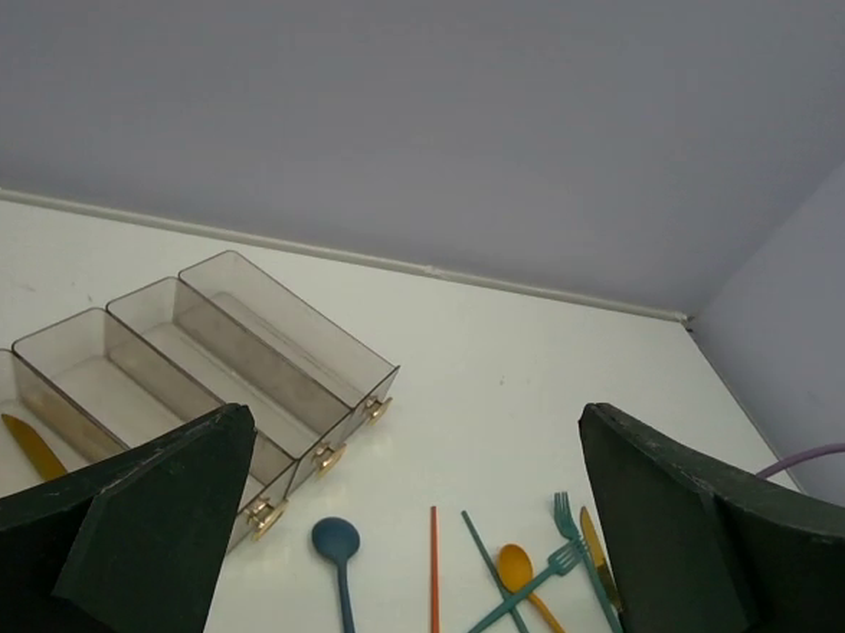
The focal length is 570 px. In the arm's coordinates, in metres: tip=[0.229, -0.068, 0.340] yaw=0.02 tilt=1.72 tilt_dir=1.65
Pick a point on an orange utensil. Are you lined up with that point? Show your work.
Orange utensil: at (29, 448)
Spot straight below the gripper: below the image
Gap right in the image ≈ -0.203 m
Gap up in the image ≈ 0.174 m
Image right, in the arm's axes = (cos(yaw), sin(yaw)) = (cos(0.02), sin(0.02)) = (1.000, 0.020)
Image up, in the arm's axes = (-sin(yaw), cos(yaw)) = (-0.020, 1.000)
Move = gap right × image right + gap up × image up = -0.203 × (1.000, 0.020) + 0.174 × (-0.020, 1.000) = (-0.206, 0.170) m
Goal = tip + move = (0.229, -0.068) + (-0.206, 0.170) = (0.023, 0.102) m
Distance to move = √((-0.206)² + 0.170²) = 0.267 m
Lined up (within 0.02 m)? 0.267 ≥ 0.02, so no
